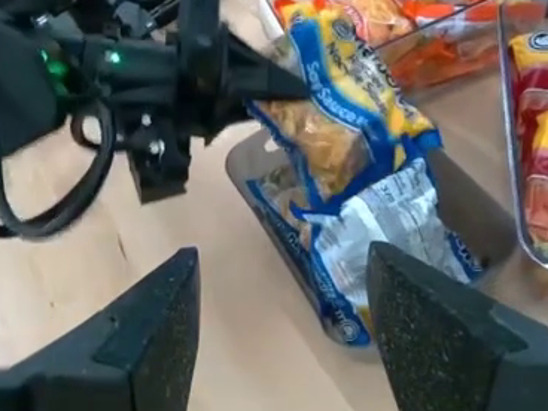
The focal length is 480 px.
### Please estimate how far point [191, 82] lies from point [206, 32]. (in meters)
Around 0.04 meters

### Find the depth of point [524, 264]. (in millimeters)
Around 387 millimeters

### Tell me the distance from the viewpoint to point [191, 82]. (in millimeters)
Around 296 millimeters

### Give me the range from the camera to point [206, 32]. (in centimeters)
Around 26 centimeters

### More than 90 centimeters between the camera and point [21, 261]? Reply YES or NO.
NO

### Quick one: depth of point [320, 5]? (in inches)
Around 19 inches

